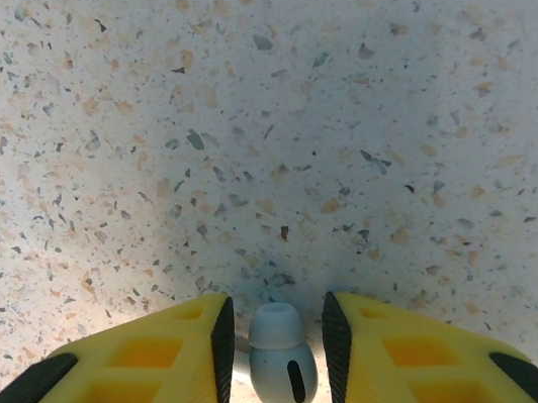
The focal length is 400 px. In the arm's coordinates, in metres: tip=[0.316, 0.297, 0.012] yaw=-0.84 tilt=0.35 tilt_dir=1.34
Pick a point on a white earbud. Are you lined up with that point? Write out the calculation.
White earbud: pixel (281, 357)
Going straight down, the gripper lands at: (279, 313)
Offset right in the picture ≈ 0.002 m
Offset up in the picture ≈ -0.003 m
Picture right, in the arm's axes = (cos(yaw), sin(yaw)) = (cos(-0.84), sin(-0.84)) = (0.667, -0.745)
Picture up, in the arm's axes = (-sin(yaw), cos(yaw)) = (0.745, 0.667)
Move = offset right · picture right + offset up · picture up = 0.002 · (0.667, -0.745) + (-0.003) · (0.745, 0.667) = (-0.001, -0.003) m
New position = tip + move = (0.316, 0.297) + (-0.001, -0.003) = (0.315, 0.294) m
Distance to move = √((-0.001)² + (-0.003)²) = 0.003 m
Lined up (within 0.02 m)? 0.003 < 0.02, so yes
